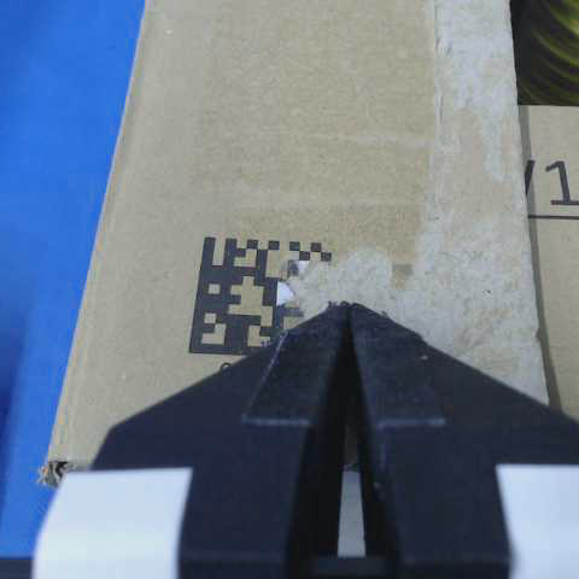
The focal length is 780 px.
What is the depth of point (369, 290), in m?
0.153
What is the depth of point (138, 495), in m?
0.081
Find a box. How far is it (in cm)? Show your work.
Pixel: (317, 151)
Opposite edges: (97, 241), (524, 199)
Size in pixels = sqrt((524 - 97)**2 + (241 - 199)**2) = 429 px
Real size ~ 8.8 cm
Distance from the camera = focal length * real size / size in pixels = 780 * 8.8 / 429 = 16.0 cm
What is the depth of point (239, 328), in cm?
14.7
